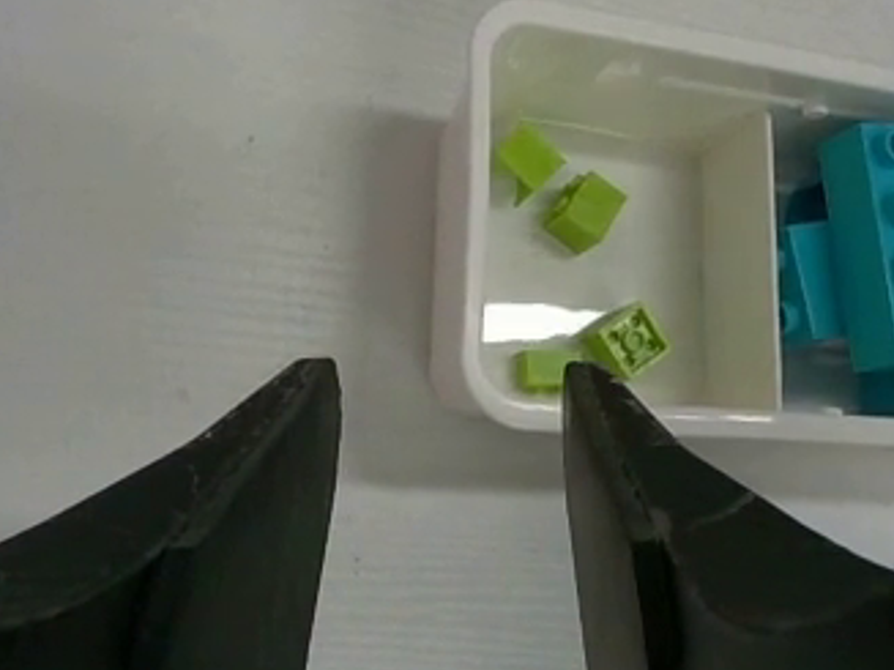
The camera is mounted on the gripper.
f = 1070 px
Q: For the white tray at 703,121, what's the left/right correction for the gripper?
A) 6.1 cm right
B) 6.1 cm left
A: A) 6.1 cm right
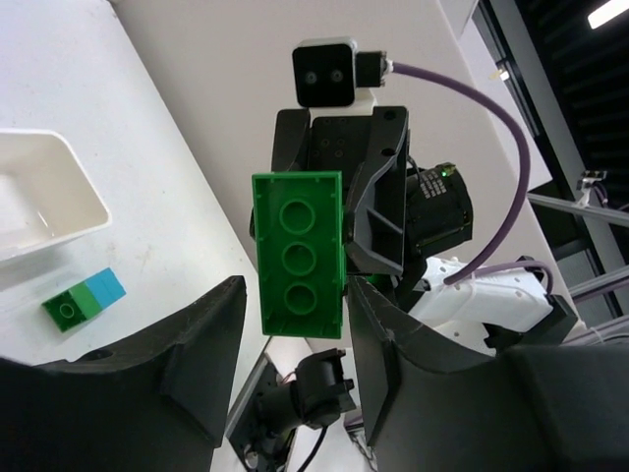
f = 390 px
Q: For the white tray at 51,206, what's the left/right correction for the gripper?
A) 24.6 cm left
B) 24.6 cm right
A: A) 24.6 cm left
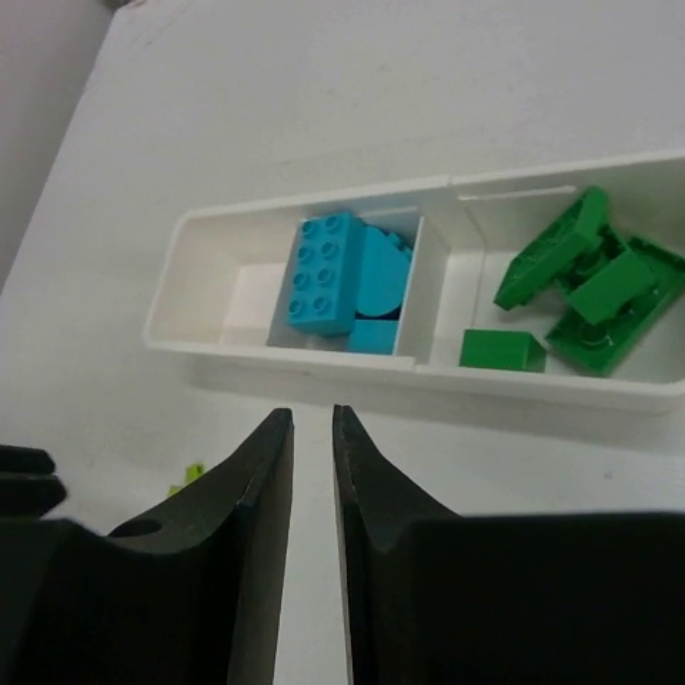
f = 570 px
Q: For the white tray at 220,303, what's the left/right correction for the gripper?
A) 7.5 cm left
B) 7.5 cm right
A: A) 7.5 cm left
